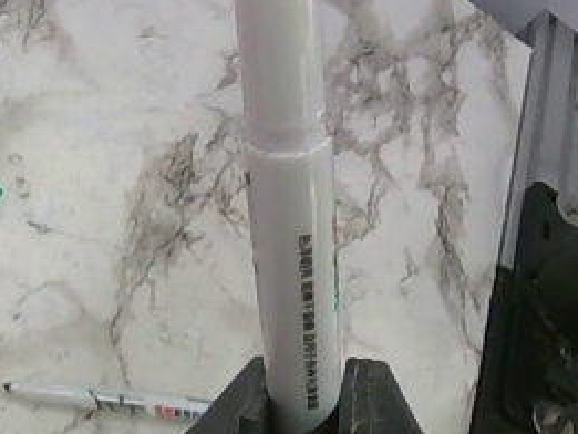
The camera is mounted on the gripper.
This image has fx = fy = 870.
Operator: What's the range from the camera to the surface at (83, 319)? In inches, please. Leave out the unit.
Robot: 15.2
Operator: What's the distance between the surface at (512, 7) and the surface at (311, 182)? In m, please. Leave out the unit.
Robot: 0.692
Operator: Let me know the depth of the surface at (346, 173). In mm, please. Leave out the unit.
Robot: 523
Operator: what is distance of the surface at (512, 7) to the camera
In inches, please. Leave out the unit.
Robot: 29.1
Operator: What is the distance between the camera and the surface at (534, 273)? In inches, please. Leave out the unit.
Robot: 21.7
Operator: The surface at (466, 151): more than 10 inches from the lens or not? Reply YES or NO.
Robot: YES
